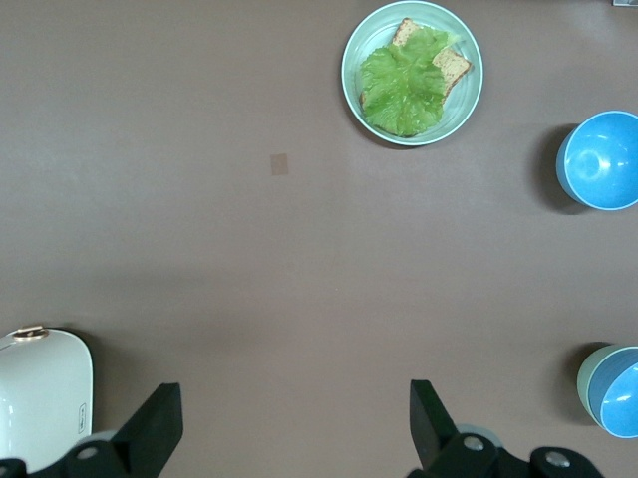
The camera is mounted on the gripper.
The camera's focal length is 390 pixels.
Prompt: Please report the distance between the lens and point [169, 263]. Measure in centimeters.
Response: Approx. 57.2 cm

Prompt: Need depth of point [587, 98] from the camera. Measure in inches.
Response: Approx. 22.5 in

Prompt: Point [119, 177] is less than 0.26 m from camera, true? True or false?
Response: False

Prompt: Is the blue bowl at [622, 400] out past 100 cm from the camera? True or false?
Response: False

